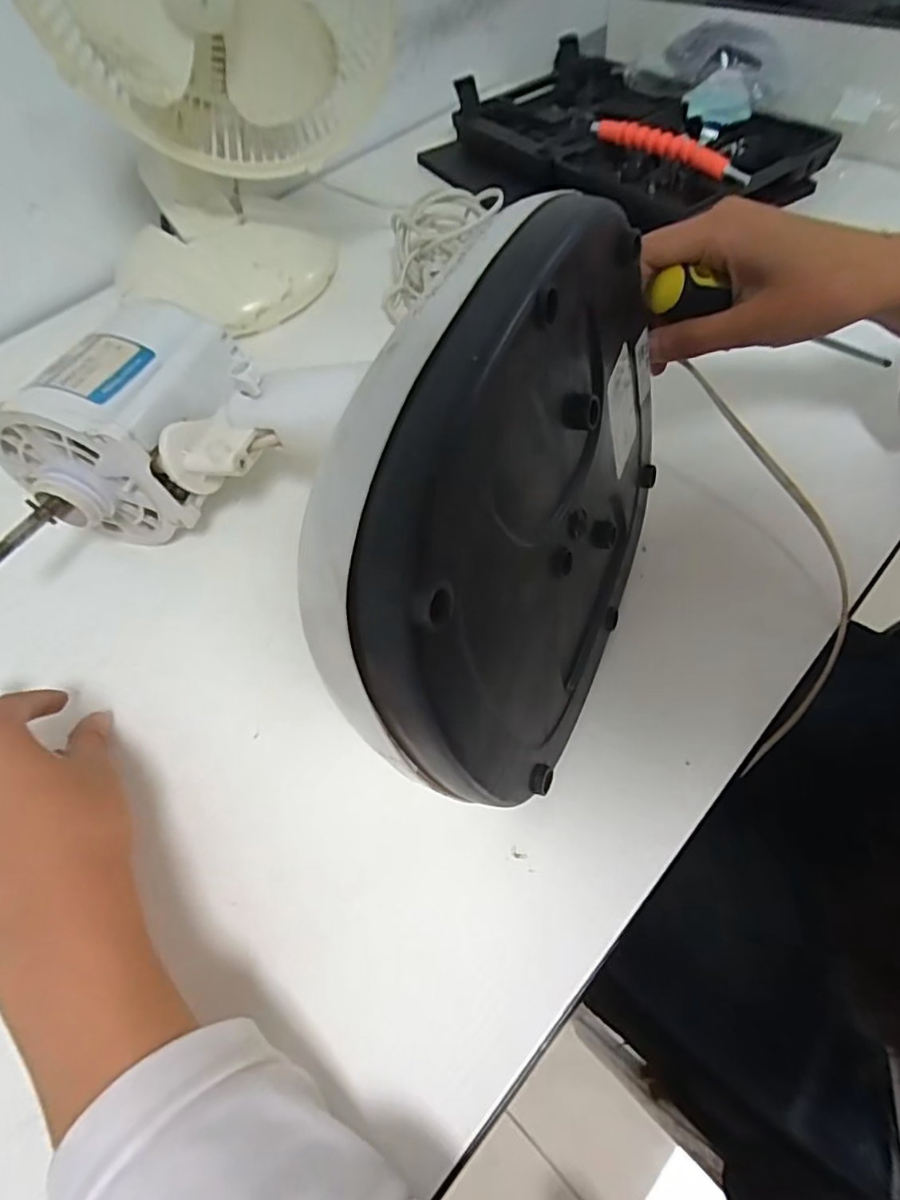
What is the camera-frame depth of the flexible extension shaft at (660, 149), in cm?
51.9
